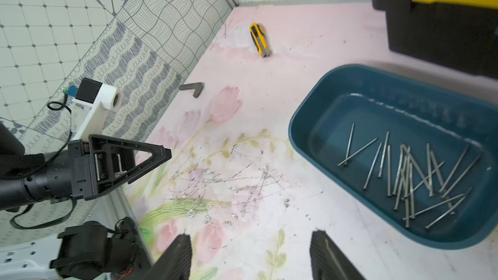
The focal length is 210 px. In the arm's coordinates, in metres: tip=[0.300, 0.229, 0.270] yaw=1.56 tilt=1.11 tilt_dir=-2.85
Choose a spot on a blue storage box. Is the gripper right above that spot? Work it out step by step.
Blue storage box: at (304, 111)
Spot straight below the gripper: (345, 259)
Error right in the picture ≈ -0.012 m
Error up in the picture ≈ 0.204 m
Picture right, in the arm's axes = (cos(yaw), sin(yaw)) = (cos(1.56), sin(1.56)) = (0.011, 1.000)
Picture up, in the arm's axes = (-sin(yaw), cos(yaw)) = (-1.000, 0.011)
Move = error right × picture right + error up × picture up = -0.012 × (0.011, 1.000) + 0.204 × (-1.000, 0.011) = (-0.204, -0.010) m
New position = tip + move = (0.300, 0.229) + (-0.204, -0.010) = (0.096, 0.219) m
Distance to move = √((-0.204)² + (-0.010)²) = 0.204 m
Lined up (within 0.02 m)? 0.204 ≥ 0.02, so no
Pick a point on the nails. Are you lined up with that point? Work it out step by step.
Nails: at (411, 188)
Spot straight below the gripper: (345, 259)
Error right in the picture ≈ 0.101 m
Error up in the picture ≈ 0.075 m
Picture right, in the arm's axes = (cos(yaw), sin(yaw)) = (cos(1.56), sin(1.56)) = (0.011, 1.000)
Picture up, in the arm's axes = (-sin(yaw), cos(yaw)) = (-1.000, 0.011)
Move = error right × picture right + error up × picture up = 0.101 × (0.011, 1.000) + 0.075 × (-1.000, 0.011) = (-0.074, 0.102) m
New position = tip + move = (0.300, 0.229) + (-0.074, 0.102) = (0.226, 0.331) m
Distance to move = √((-0.074)² + 0.102²) = 0.126 m
Lined up (within 0.02 m)? 0.126 ≥ 0.02, so no
